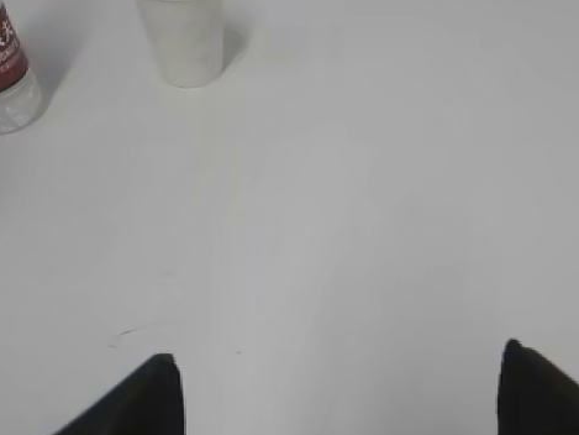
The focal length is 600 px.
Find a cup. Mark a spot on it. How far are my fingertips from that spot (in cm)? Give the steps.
Where the fingertips would meet: at (341, 390), depth ~ 12.1 cm
Cup: at (184, 36), depth ~ 46.0 cm
Forward = object depth - fingertip depth = 46.0 - 12.1 = 33.9 cm
Right of the fingertips ~ -12.2 cm
Down from the fingertips ~ -19.6 cm
Straight-line distance = sqrt(forward**2 + right**2 + down**2) = sqrt(33.9**2 + (-12.2)**2 + (-19.6)**2) = 41.0 cm
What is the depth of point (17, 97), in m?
0.45
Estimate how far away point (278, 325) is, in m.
0.38
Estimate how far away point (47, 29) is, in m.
0.54
